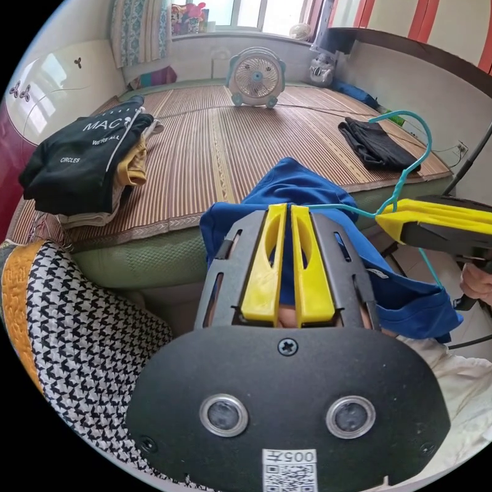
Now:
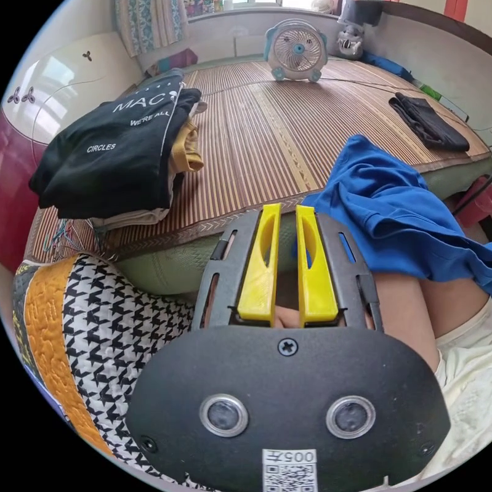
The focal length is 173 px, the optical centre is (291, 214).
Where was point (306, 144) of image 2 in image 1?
[237, 166]
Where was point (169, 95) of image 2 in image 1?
[124, 121]
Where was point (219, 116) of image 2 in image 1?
[173, 138]
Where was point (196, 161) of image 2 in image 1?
[139, 177]
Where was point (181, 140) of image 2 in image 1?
[128, 159]
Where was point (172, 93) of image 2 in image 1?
[127, 119]
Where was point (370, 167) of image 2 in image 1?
[289, 187]
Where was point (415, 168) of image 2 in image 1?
[345, 188]
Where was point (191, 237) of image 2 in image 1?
[126, 239]
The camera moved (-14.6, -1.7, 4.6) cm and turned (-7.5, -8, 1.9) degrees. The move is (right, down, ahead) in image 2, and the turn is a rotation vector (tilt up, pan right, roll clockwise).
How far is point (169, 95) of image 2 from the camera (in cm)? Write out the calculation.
Match in image 1: (124, 121)
Lens distortion: too large to triangulate
Estimated depth ≈ 26.5 cm
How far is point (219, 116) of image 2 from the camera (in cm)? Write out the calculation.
Match in image 1: (173, 138)
Lens distortion: too large to triangulate
Estimated depth ≈ 52.9 cm
